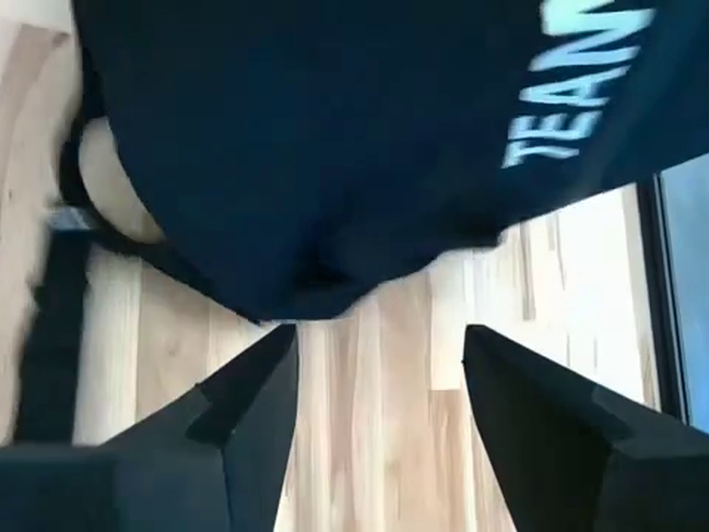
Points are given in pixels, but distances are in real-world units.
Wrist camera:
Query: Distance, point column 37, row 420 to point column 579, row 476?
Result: 296 mm.
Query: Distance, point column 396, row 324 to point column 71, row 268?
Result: 234 mm.
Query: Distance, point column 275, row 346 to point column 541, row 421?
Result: 47 mm.
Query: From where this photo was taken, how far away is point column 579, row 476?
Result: 66 mm.
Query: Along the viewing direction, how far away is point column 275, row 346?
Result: 90 mm.
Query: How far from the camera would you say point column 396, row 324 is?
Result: 388 mm.
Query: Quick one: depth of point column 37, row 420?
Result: 264 mm.
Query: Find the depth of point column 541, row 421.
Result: 75 mm.
